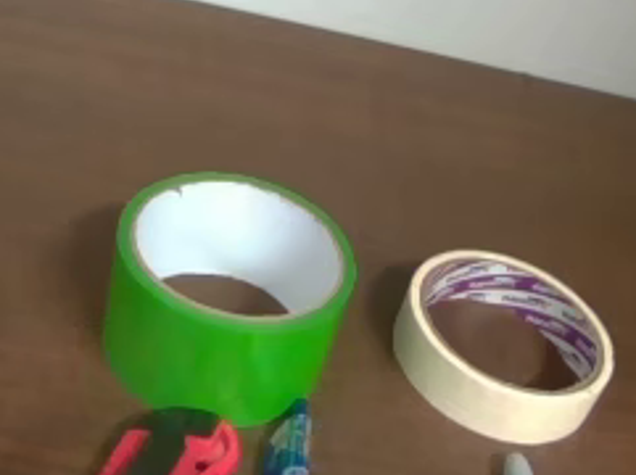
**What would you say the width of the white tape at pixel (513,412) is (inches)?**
3 in

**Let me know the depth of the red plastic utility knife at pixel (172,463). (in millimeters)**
278 mm

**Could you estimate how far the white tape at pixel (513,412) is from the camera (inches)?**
13 in

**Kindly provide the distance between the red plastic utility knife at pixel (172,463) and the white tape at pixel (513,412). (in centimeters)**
13 cm

